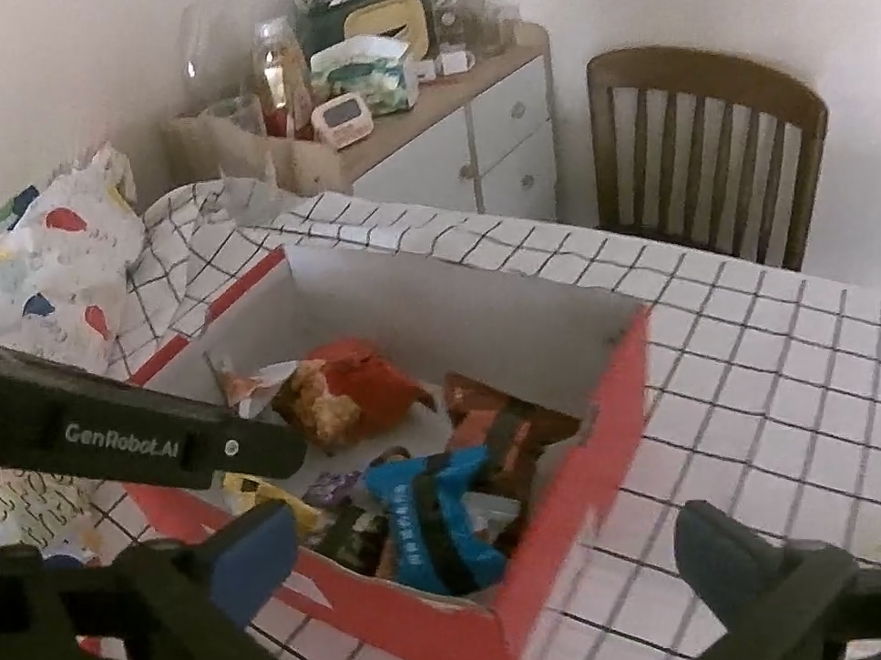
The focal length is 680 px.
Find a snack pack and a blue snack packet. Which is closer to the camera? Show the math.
Snack pack: pixel (343, 398), depth ≈ 41.4 cm
Blue snack packet: pixel (439, 554), depth ≈ 30.0 cm
Depths: 30.0 < 41.4
Closer: blue snack packet
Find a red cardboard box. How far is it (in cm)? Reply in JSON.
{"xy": [566, 349], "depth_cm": 40.8}
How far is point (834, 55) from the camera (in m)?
0.899
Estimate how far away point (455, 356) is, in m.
0.456
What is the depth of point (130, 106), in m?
0.800
